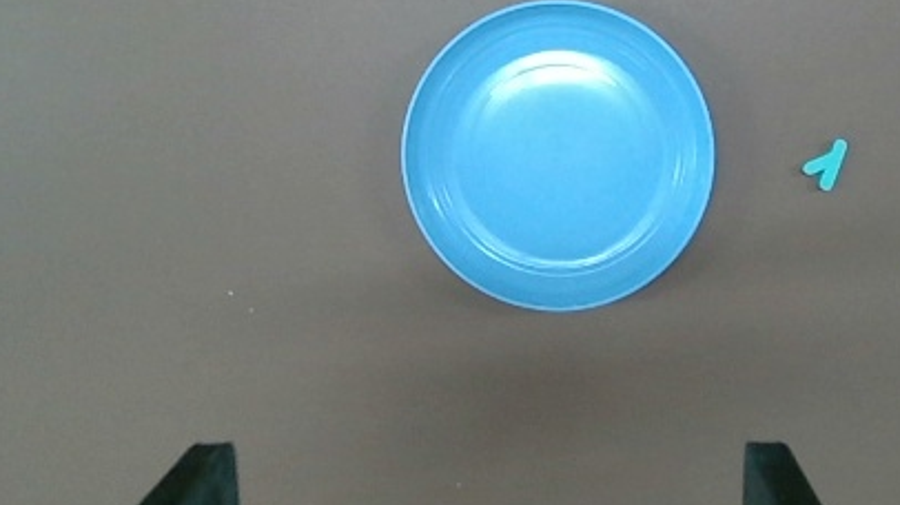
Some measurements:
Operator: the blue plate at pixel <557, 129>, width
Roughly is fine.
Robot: 197 mm
